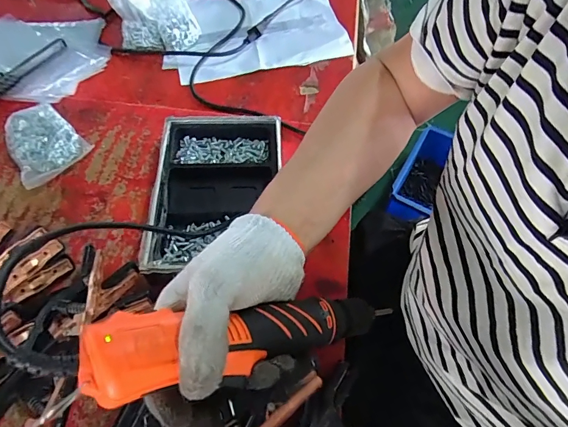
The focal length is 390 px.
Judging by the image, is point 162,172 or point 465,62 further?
point 162,172

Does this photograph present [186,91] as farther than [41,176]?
Yes

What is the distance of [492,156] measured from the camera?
28.6 cm

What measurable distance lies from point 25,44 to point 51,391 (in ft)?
1.863

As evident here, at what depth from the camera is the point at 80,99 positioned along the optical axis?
589 mm

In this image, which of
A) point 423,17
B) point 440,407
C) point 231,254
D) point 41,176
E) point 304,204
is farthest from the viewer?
point 41,176

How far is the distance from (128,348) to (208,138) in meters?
0.364

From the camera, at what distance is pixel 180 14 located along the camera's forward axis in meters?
0.651

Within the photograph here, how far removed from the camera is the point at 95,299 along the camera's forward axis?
39.5 cm

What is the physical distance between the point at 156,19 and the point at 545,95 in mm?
599

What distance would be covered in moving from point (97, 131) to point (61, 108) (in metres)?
0.079

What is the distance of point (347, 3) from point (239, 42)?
235mm

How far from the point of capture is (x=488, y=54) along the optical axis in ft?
0.954

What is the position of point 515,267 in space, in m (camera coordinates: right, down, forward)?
(0.166, 0.039, 0.277)

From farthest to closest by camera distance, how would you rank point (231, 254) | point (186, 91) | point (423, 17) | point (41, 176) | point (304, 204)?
point (186, 91), point (41, 176), point (423, 17), point (304, 204), point (231, 254)

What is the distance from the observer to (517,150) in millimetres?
262

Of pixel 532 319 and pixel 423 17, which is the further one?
pixel 423 17

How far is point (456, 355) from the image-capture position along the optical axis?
351mm

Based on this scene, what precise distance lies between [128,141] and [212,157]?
13.1 centimetres

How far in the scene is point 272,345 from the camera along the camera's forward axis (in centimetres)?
27.6

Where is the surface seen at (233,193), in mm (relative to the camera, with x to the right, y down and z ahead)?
(-66, -27, 513)

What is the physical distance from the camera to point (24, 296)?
40.3 cm

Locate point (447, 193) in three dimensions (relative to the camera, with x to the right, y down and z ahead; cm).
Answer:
(15.2, -1.8, 36.2)
